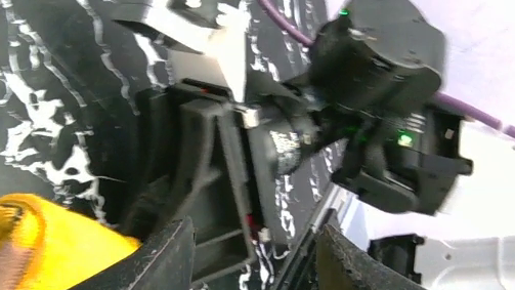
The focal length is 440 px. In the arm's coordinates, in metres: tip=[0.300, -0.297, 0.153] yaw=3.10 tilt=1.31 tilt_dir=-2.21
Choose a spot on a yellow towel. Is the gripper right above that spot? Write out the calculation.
Yellow towel: pixel (11, 254)
Spot straight below the gripper: (64, 222)
Error right in the picture ≈ -0.021 m
Error up in the picture ≈ -0.011 m
Picture right, in the arm's axes = (cos(yaw), sin(yaw)) = (cos(3.10), sin(3.10)) = (-0.999, 0.042)
Picture up, in the arm's axes = (-sin(yaw), cos(yaw)) = (-0.042, -0.999)
Move = error right × picture right + error up × picture up = -0.021 × (-0.999, 0.042) + (-0.011) × (-0.042, -0.999) = (0.021, 0.010) m
Goal = tip + move = (0.300, -0.297) + (0.021, 0.010) = (0.321, -0.287) m
Length of the move = √(0.021² + 0.010²) = 0.023 m
Lined up (within 0.02 m)? 0.023 ≥ 0.02, so no
